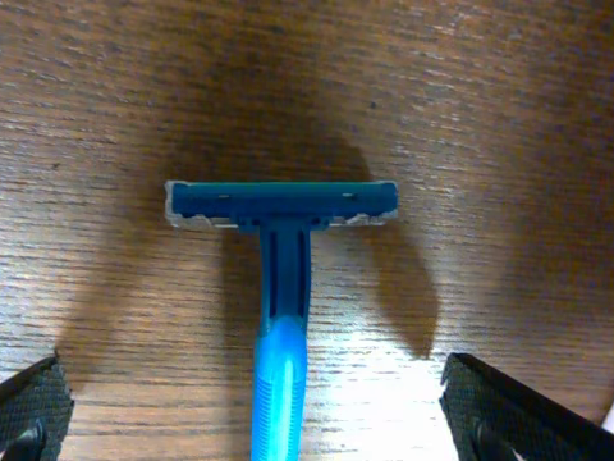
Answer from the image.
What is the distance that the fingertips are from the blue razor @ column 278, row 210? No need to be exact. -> 0.04 m away.
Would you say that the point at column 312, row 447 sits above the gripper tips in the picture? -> No.
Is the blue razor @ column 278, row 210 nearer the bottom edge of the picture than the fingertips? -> No.
